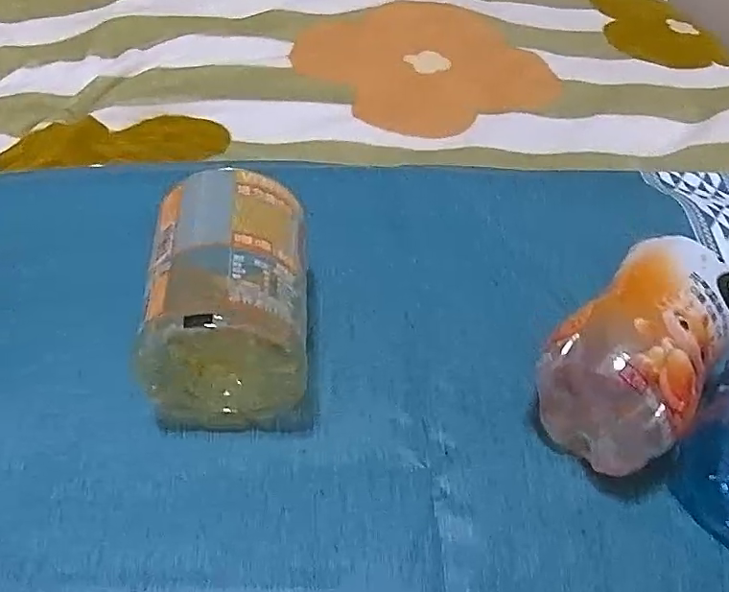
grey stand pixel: no grey stand visible
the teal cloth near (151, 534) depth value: 22.5 centimeters
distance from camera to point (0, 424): 24.7 centimeters
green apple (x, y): no green apple in this image
